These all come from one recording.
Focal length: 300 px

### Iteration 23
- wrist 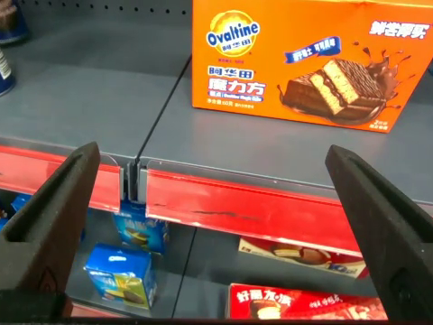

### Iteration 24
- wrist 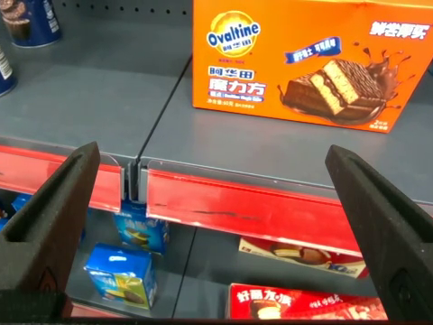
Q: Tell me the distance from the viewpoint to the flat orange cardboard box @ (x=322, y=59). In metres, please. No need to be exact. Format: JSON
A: {"value_m": 0.25}
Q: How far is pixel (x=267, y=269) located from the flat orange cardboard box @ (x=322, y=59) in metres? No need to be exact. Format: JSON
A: {"value_m": 0.48}
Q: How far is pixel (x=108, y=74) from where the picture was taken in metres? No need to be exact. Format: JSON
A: {"value_m": 0.34}
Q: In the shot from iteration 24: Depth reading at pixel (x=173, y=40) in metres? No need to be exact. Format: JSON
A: {"value_m": 0.42}
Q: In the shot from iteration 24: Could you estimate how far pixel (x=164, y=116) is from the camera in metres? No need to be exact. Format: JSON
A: {"value_m": 0.29}
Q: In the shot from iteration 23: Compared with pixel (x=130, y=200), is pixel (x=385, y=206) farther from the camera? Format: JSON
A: {"value": false}
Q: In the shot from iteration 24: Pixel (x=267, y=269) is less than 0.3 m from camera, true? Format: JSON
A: {"value": false}
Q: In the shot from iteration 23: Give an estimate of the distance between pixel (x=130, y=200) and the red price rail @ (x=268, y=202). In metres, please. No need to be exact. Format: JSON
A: {"value_m": 0.12}
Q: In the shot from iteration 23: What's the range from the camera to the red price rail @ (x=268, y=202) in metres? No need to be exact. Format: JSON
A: {"value_m": 0.23}
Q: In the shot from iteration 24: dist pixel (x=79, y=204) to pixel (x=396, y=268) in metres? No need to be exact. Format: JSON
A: {"value_m": 0.10}
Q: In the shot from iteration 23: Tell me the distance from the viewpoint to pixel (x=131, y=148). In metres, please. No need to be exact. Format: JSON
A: {"value_m": 0.25}
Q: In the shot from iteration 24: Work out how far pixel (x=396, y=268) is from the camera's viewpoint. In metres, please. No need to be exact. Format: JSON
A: {"value_m": 0.08}
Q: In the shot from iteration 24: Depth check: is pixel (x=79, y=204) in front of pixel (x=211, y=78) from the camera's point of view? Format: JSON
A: {"value": true}
